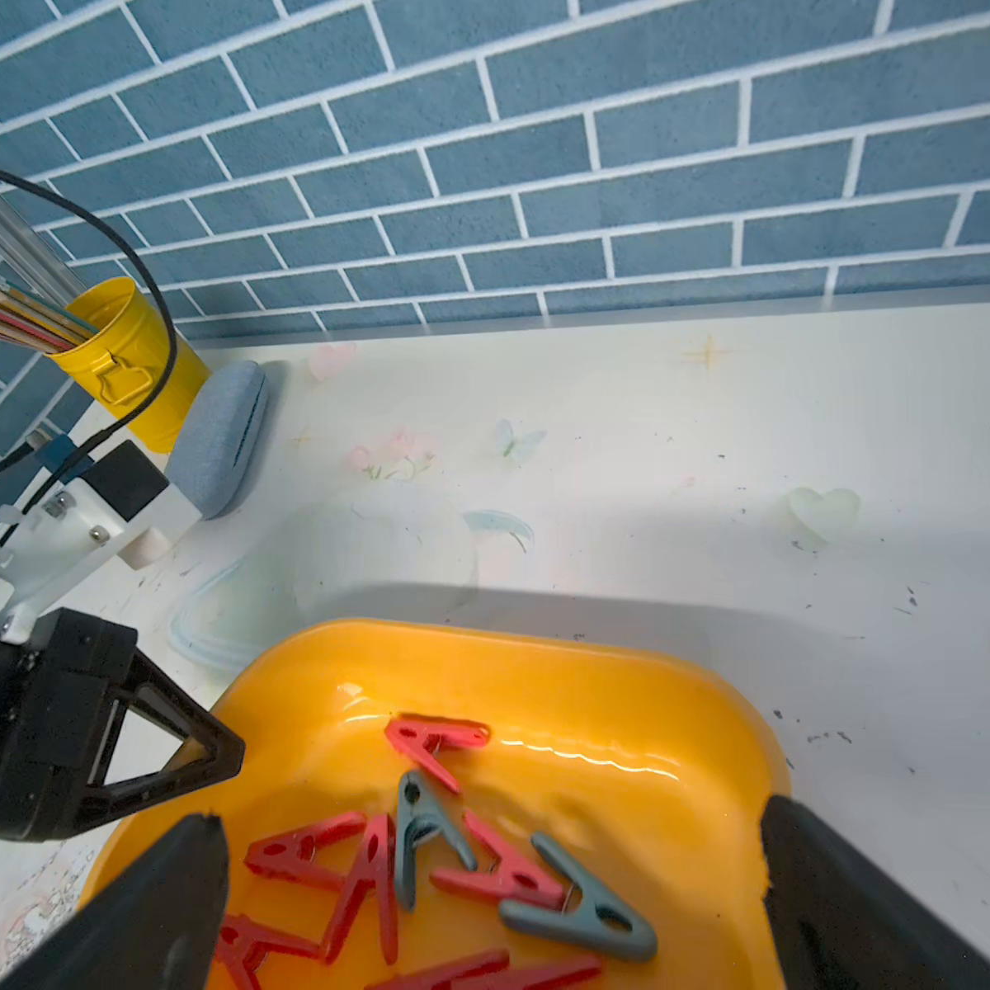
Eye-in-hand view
Query: If a cloth were dragged sideways across the view toward the left, which would be the final one it met, the grey clothespin seen at x=604, y=926 or the red clothespin seen at x=280, y=857?
Result: The red clothespin.
Query: To reach the grey clothespin seen at x=604, y=926 starting at the red clothespin seen at x=280, y=857, which would be the wrong way to move in the image, left or right?
Result: Left.
